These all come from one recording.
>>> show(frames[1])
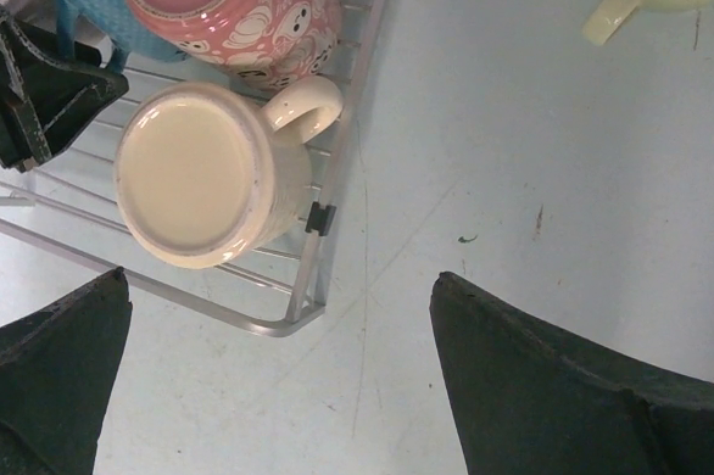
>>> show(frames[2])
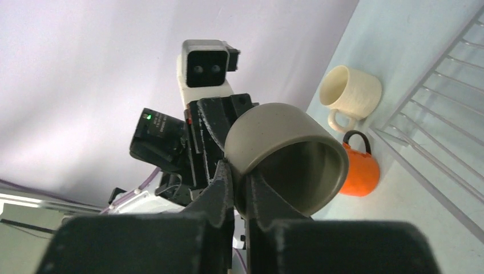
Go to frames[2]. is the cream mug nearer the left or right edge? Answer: right
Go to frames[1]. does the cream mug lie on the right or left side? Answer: left
